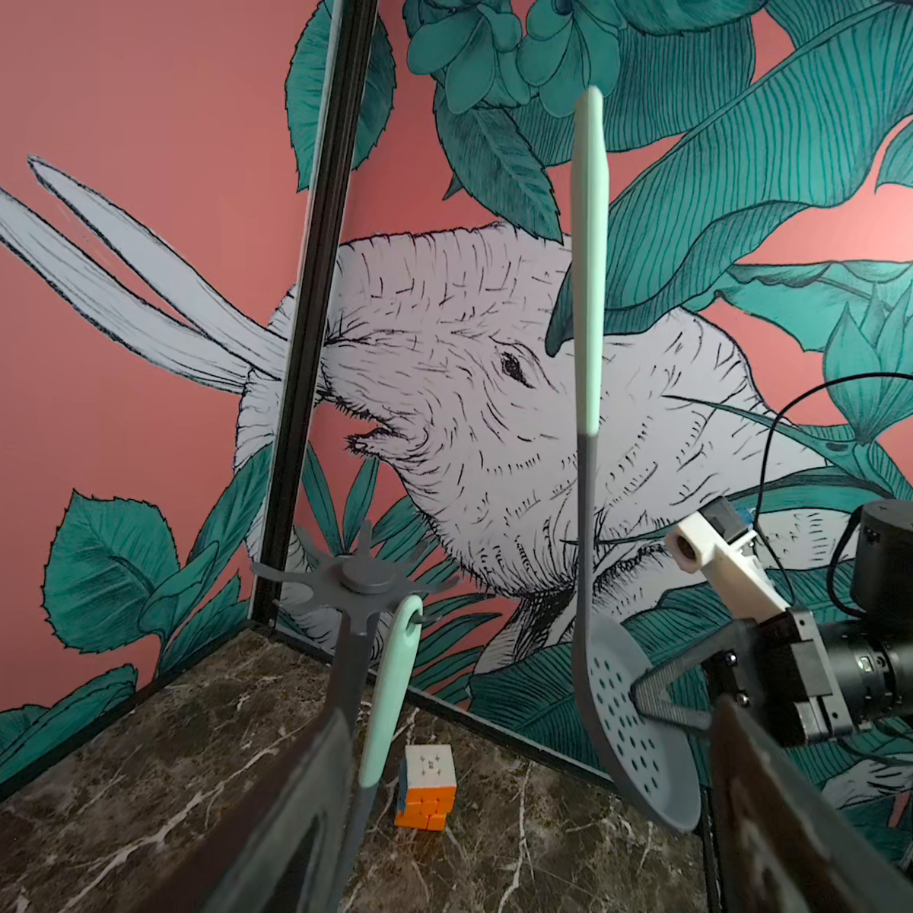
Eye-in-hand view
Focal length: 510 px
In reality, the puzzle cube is 63 millimeters wide.
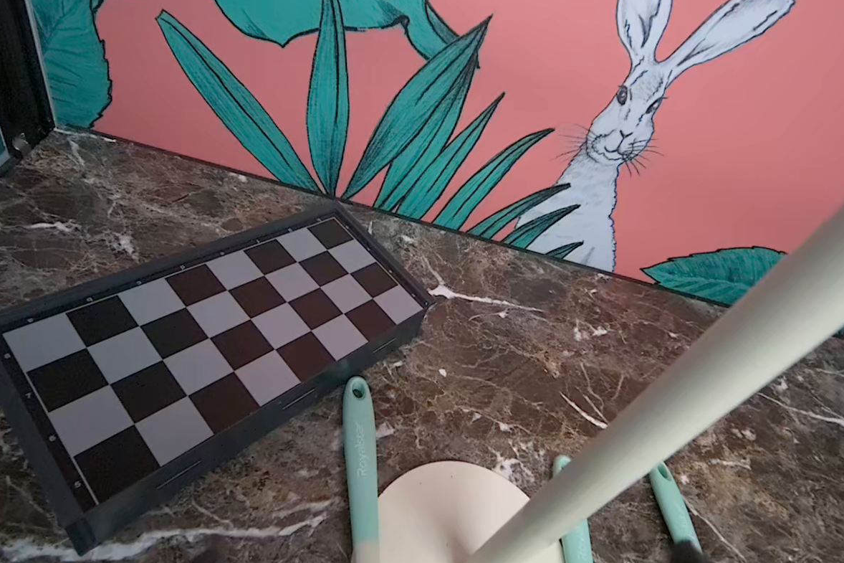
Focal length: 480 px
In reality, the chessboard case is 129 millimeters wide.
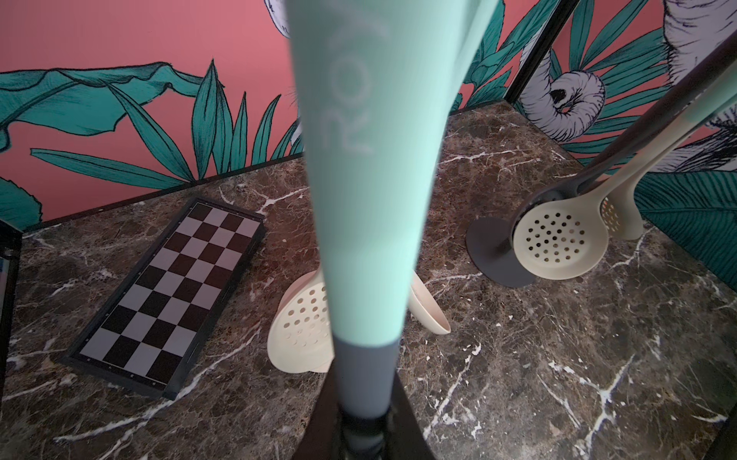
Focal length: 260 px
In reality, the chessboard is 131 millimeters wide.
